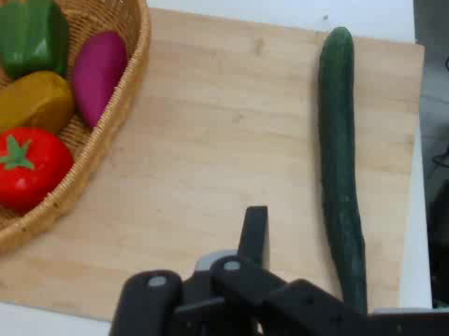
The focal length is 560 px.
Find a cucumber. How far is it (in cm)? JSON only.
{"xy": [339, 167], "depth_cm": 55.6}
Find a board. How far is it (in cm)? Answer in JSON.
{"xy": [216, 175], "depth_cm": 58.5}
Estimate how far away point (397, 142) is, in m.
0.605
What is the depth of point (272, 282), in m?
0.130
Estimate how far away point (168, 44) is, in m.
0.658
